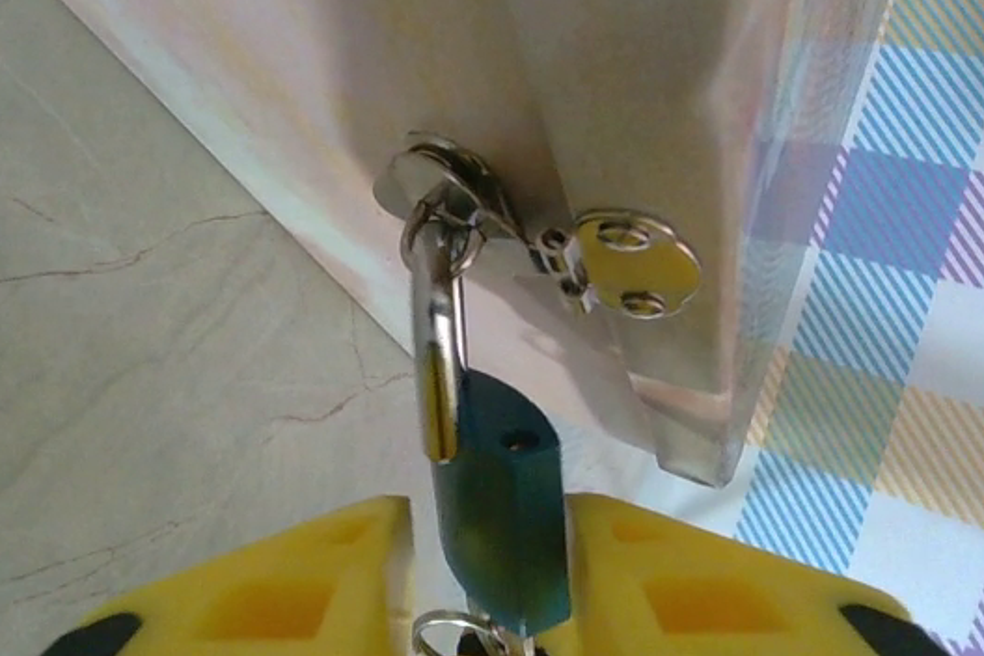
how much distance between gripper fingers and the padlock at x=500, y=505 Approximately 0.5 in.
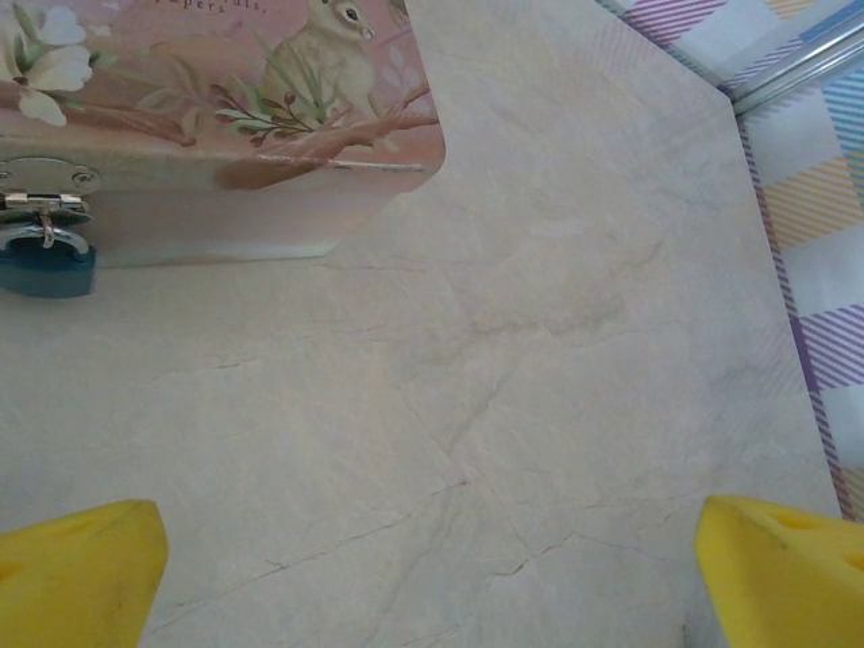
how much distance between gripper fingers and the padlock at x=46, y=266 Approximately 5.2 in.
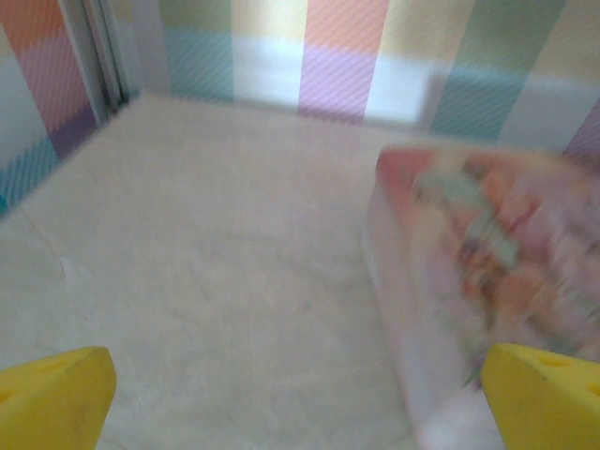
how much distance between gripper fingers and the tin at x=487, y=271 Approximately 5.2 in.
